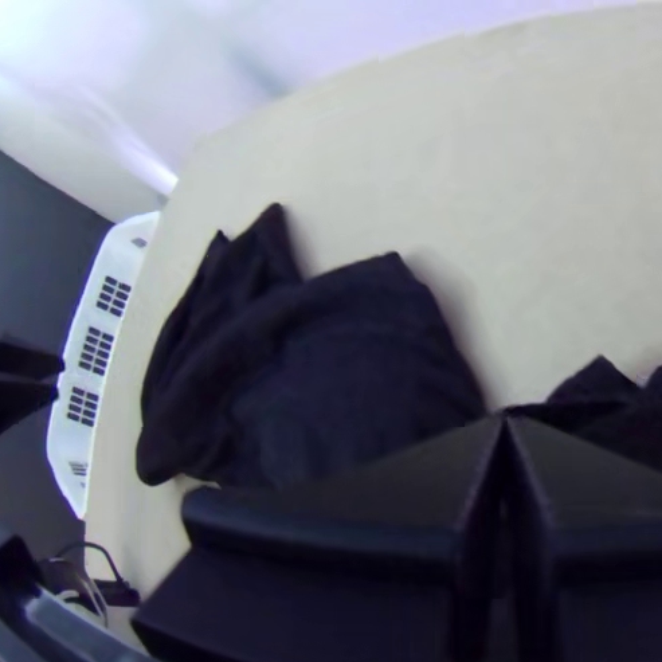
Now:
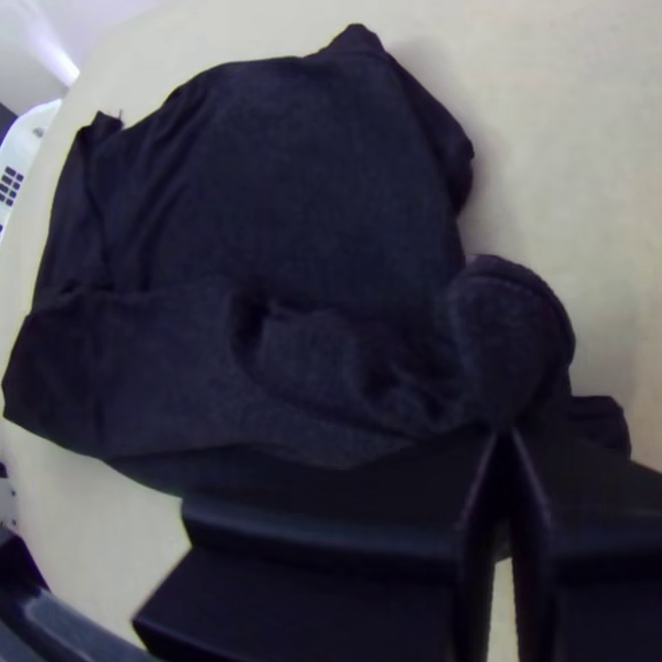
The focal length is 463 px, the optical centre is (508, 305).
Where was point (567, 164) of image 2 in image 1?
out of view
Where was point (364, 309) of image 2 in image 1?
hidden
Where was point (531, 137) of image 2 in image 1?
out of view
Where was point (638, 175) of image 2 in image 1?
out of view
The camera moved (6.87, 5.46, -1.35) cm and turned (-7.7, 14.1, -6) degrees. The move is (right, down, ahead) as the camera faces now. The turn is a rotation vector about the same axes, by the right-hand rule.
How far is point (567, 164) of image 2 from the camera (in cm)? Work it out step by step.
In image 1: out of view, so can't triangulate
Estimated depth ≈ 23.5 cm
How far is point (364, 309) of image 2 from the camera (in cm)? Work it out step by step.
In image 1: hidden, so can't triangulate
Estimated depth ≈ 20.1 cm
